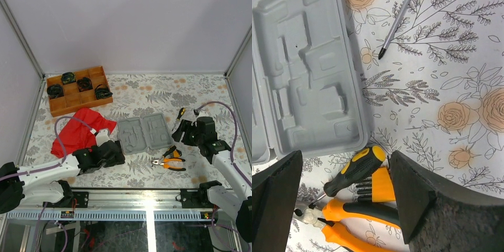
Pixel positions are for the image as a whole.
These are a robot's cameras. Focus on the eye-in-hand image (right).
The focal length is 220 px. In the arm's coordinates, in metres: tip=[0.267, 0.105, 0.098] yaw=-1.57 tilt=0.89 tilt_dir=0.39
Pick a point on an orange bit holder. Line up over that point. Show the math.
Orange bit holder: at (381, 185)
Where the gripper would land: (384, 140)
Error right in the picture: about -0.001 m
Error up in the picture: about -0.046 m
Picture right, in the arm's axes = (cos(yaw), sin(yaw)) = (cos(-1.57), sin(-1.57)) = (0.001, -1.000)
Picture up, in the arm's axes = (-sin(yaw), cos(yaw)) = (1.000, 0.001)
Move = error right * picture right + error up * picture up = -0.001 * (0.001, -1.000) + (-0.046) * (1.000, 0.001) = (-0.046, 0.001) m
Goal = tip + move = (0.267, 0.105) + (-0.046, 0.001) = (0.221, 0.106) m
Length of the move = sqrt((-0.046)^2 + 0.001^2) = 0.046 m
Lined up already (within 0.02 m)? 0.046 >= 0.02, so no
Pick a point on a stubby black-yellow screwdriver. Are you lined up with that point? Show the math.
Stubby black-yellow screwdriver: at (353, 171)
Where the gripper would land: (384, 140)
Error right in the picture: about -0.025 m
Error up in the picture: about -0.030 m
Picture right, in the arm's axes = (cos(yaw), sin(yaw)) = (cos(-1.57), sin(-1.57)) = (0.001, -1.000)
Picture up, in the arm's axes = (-sin(yaw), cos(yaw)) = (1.000, 0.001)
Move = error right * picture right + error up * picture up = -0.025 * (0.001, -1.000) + (-0.030) * (1.000, 0.001) = (-0.030, 0.025) m
Goal = tip + move = (0.267, 0.105) + (-0.030, 0.025) = (0.237, 0.130) m
Length of the move = sqrt((-0.030)^2 + 0.025^2) = 0.039 m
Lined up (within 0.02 m)? 0.039 >= 0.02, so no
